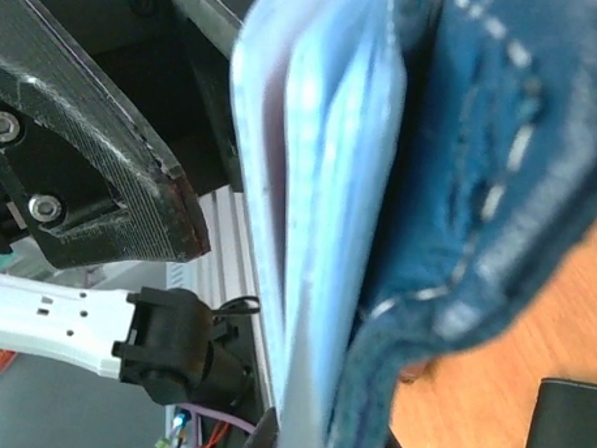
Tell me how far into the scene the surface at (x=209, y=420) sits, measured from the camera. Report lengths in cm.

roughly 50.1 cm

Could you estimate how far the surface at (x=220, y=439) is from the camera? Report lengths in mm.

roughly 483 mm

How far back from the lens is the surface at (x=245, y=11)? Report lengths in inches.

roughly 4.2 in

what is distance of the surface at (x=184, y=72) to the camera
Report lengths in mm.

roughly 146 mm

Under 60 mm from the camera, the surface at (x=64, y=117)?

no

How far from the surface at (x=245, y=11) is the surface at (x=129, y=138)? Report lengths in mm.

roughly 43 mm

